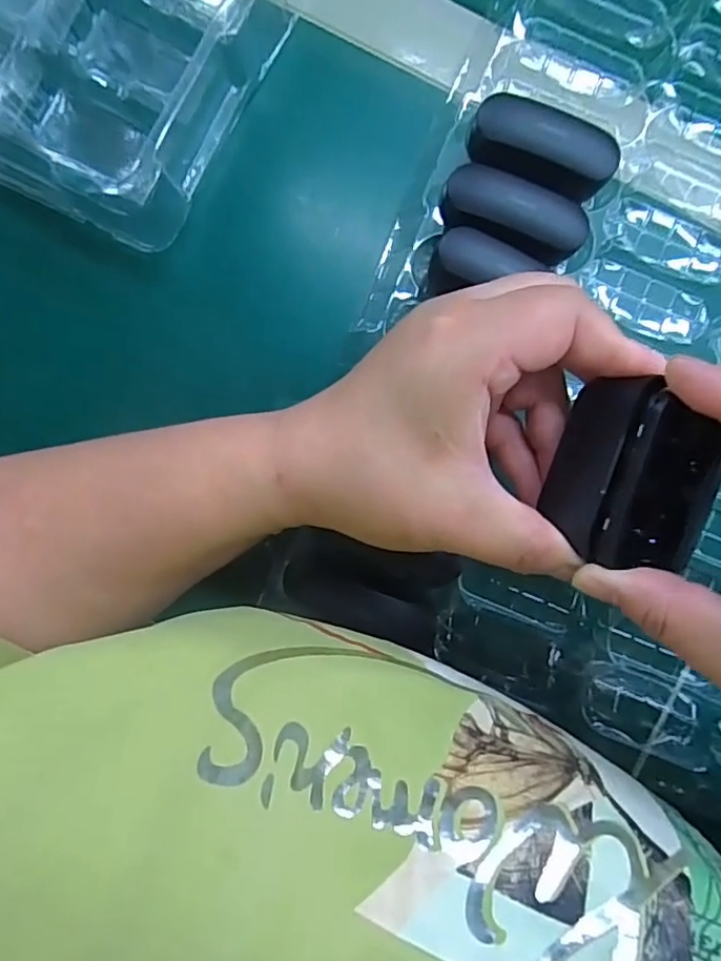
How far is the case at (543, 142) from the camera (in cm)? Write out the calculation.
Endpoints: (472, 119), (614, 174)
Actual span: about 7.0 cm
Apparent span = sqrt((614 - 472)^2 + (174 - 119)^2) = 152 px
Focal length: about 610 px
Depth = focal length * actual span / apparent span = 610 * 7.0 / 152 = 28.1 cm
